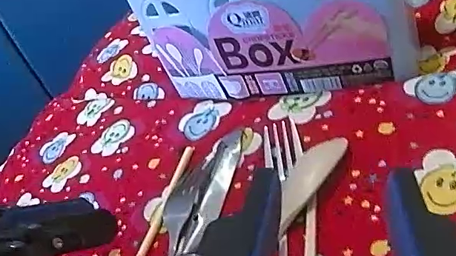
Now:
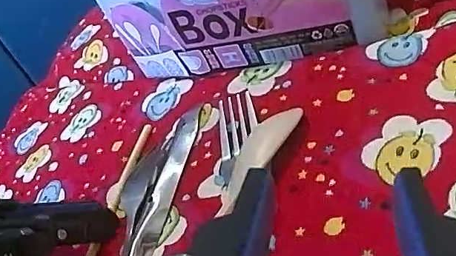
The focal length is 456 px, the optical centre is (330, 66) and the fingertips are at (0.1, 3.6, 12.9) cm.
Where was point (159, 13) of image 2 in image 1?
[204, 38]
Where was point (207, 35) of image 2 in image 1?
[251, 62]
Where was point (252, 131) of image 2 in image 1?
[298, 158]
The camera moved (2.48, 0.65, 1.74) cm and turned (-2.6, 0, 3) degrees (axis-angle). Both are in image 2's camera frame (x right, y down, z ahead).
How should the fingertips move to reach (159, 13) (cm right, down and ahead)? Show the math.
Same point in image 1: (204, 38)
Lens distortion: too large to triangulate
Depth ~ 27.1 cm
Right of the camera ~ -10.8 cm
Down from the camera ~ -3.3 cm
From the fingertips = (right, down, depth) - fingertips = (-10.8, -3.3, 27.1) - (0.1, 3.6, 12.9) = (-10.9, -6.9, 14.2) cm
Between the fingers? no
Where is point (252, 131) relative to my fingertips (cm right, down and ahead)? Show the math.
Same point in image 1: (298, 158)
Lens distortion: small
Corrected for the turn = (298, 158) rotated by (2.6, 0, -3) degrees = (303, 138)
Disparity in x = 303 - 252 = 51 px
Pixels from centre = 303 - 330 = -27 px
Depth = (focal length * move right - pixels from centre * move ahead) / disparity = (456 * 2.48 - (-27) * 1.74) / 51 = (1130.88 - (-46.98)) / 51 = 1177.86 / 51 = 23.1 cm
Right of the camera = (x - centre x) * depth / focal length = (252 - 330) * 23.1 / 456 = -4.0 cm
Down from the camera = (y - centre y) * depth / focal length = (131 - 66) * 23.1 / 456 = 3.3 cm
From the fingertips = (right, down, depth) - fingertips = (-4.0, 3.3, 23.1) - (0.1, 3.6, 12.9) = (-4.1, -0.3, 10.2) cm
Between the fingers? no
